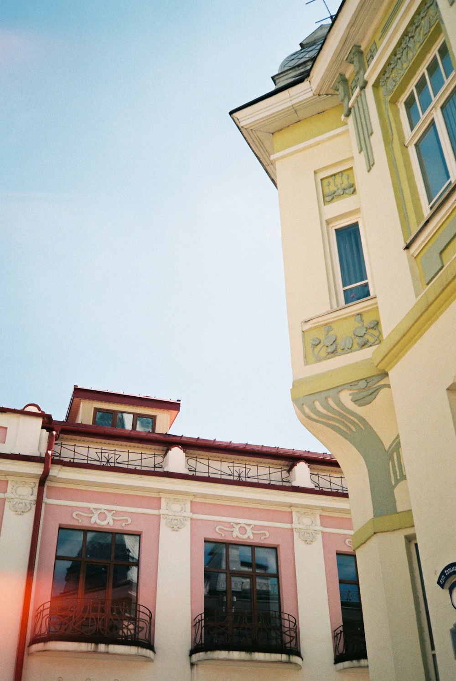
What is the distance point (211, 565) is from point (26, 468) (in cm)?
487

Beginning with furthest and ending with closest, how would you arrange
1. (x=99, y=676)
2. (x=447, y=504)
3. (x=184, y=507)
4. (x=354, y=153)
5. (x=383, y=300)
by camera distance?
(x=184, y=507)
(x=99, y=676)
(x=354, y=153)
(x=383, y=300)
(x=447, y=504)

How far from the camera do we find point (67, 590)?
1577 centimetres

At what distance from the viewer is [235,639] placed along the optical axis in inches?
626

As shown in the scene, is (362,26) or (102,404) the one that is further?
(102,404)

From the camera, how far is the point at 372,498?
9.37m

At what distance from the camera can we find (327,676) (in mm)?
16047

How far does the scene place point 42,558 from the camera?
15.8 meters

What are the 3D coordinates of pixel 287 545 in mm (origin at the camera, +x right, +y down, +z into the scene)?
(1468, 5034, 17703)

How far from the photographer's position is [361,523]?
956cm

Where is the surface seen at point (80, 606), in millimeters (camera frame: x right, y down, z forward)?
(-3122, 5626, 15305)

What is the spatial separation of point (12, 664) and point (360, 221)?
35.6ft

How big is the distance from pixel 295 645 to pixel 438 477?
10414mm

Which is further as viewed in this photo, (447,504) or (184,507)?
(184,507)

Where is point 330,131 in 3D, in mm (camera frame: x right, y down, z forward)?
(1698, -3471, 11992)

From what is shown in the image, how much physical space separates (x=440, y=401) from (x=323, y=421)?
2.58 metres

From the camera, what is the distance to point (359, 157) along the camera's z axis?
34.9 ft

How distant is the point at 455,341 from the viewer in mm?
7410

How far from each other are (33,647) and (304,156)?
1081cm

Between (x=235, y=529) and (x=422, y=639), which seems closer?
(x=422, y=639)

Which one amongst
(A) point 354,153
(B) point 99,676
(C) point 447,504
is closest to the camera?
(C) point 447,504

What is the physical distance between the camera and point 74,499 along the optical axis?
16719mm

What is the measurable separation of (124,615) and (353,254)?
939cm
